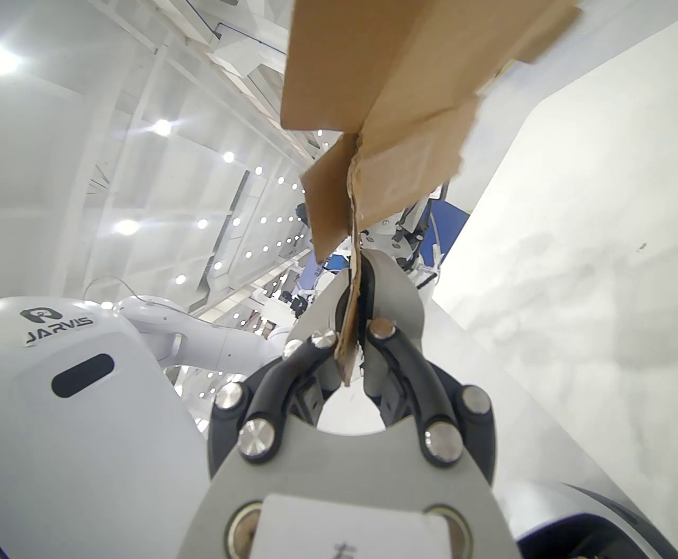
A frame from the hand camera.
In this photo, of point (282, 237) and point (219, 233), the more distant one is point (282, 237).
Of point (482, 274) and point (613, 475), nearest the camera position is point (613, 475).
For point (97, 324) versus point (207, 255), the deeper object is point (207, 255).
